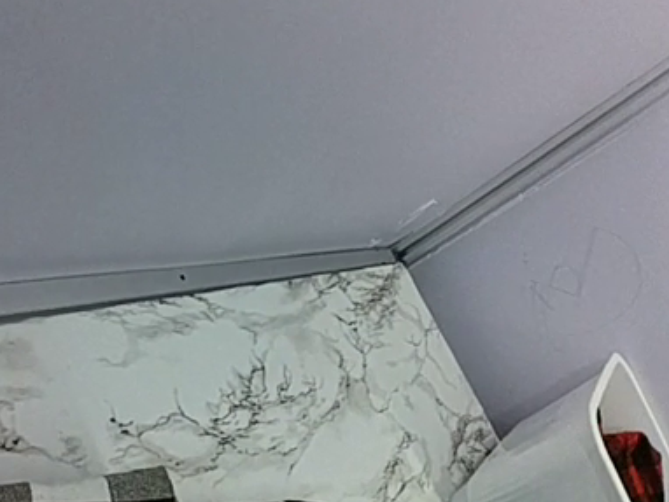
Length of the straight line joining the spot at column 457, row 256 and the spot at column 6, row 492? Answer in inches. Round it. I get 25 inches.
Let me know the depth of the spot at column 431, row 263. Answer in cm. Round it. Close to 79 centimeters.
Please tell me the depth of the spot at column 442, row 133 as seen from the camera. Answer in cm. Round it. About 49 centimeters from the camera.
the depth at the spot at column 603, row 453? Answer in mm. It's about 418 millimeters away.
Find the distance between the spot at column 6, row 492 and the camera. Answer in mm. Roughly 201 millimeters.
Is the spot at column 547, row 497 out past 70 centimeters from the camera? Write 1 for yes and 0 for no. 0
